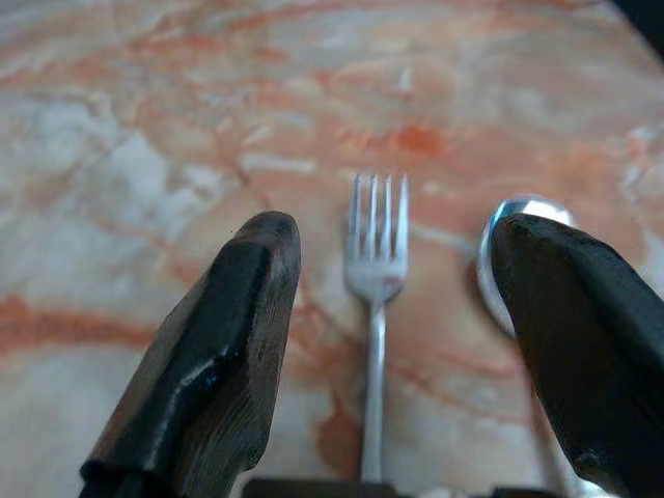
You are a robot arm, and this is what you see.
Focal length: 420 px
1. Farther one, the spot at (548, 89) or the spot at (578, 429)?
The spot at (548, 89)
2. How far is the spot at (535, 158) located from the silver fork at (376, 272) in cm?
About 11 cm
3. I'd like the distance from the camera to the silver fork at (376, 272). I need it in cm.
About 15 cm
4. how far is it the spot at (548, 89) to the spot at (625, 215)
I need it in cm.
About 11 cm
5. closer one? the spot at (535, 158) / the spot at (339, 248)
The spot at (339, 248)
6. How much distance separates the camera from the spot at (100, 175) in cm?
About 19 cm
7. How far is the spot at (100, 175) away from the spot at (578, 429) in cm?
About 20 cm
